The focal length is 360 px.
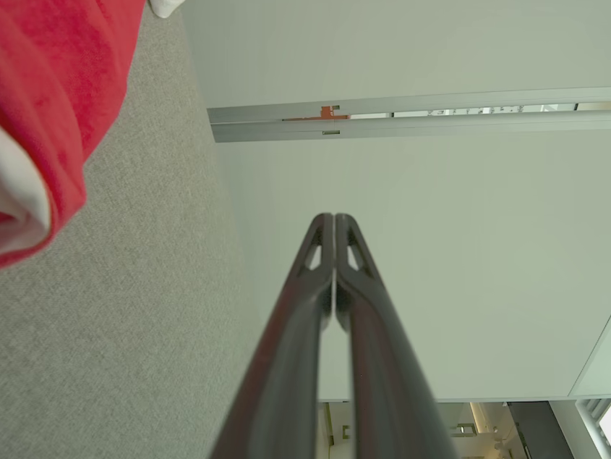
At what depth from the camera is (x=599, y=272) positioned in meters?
0.809

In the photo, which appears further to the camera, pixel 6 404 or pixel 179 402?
pixel 179 402

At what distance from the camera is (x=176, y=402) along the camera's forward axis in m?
0.291

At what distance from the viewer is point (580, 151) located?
0.652 meters

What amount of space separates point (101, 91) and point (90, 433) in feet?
0.601

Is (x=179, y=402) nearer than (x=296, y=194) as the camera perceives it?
Yes

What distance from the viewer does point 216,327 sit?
0.373 m

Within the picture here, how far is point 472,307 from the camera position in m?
0.909

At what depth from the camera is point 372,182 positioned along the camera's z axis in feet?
2.441

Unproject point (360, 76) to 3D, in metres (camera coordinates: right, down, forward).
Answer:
(0.101, -0.280, 0.625)

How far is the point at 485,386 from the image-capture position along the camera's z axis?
109.0cm

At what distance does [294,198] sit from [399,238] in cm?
26.1

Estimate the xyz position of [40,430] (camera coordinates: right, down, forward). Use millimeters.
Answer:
(-125, 95, 172)

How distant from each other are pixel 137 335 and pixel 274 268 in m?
0.669

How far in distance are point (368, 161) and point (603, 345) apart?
2.819ft

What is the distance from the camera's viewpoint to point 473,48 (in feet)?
1.888

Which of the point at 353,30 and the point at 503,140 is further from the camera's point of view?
the point at 503,140
